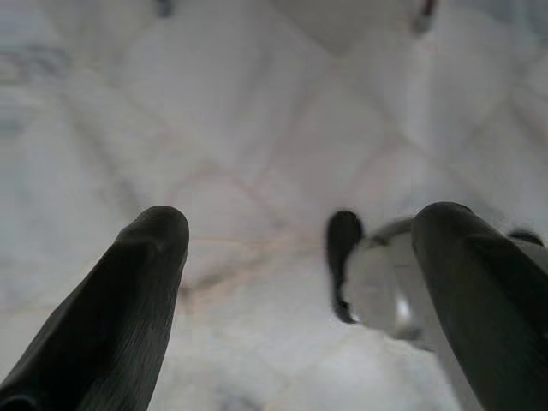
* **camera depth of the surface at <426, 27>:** 60.2cm
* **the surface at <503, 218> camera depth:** 60.0cm
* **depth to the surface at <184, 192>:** 61.5cm
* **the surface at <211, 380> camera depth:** 61.3cm
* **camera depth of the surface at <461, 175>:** 60.1cm
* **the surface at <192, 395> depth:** 61.4cm
